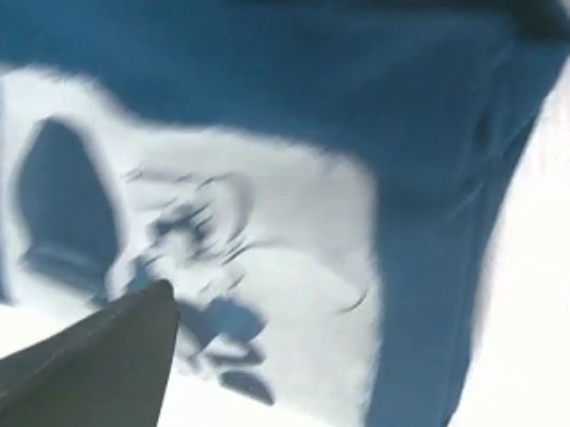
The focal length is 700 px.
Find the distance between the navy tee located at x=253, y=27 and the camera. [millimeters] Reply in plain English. Around 233 mm.
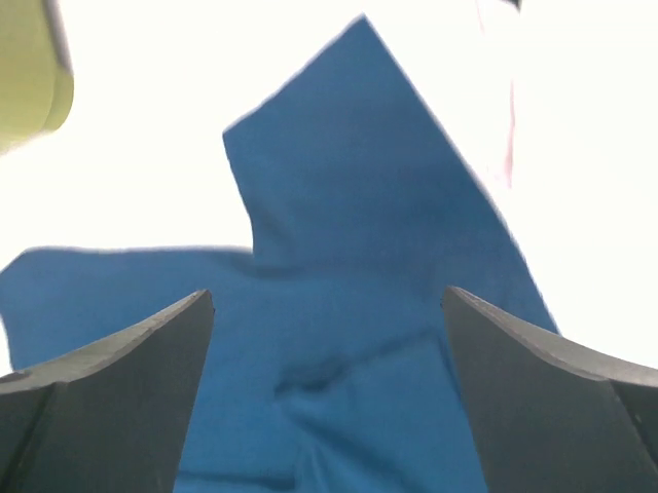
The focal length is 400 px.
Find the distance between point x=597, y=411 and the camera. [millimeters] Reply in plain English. Around 65 mm.
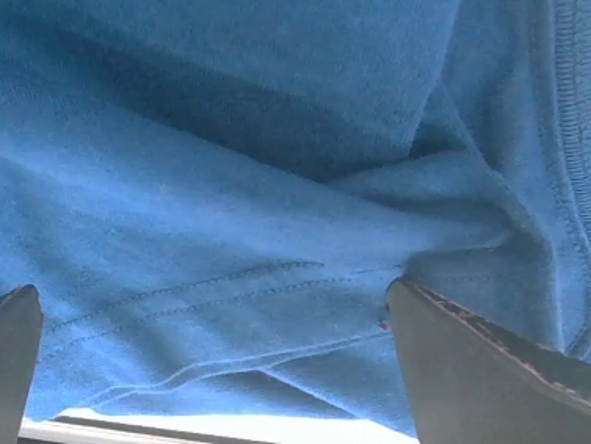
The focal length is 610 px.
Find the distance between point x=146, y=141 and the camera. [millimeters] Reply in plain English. Around 131 mm.
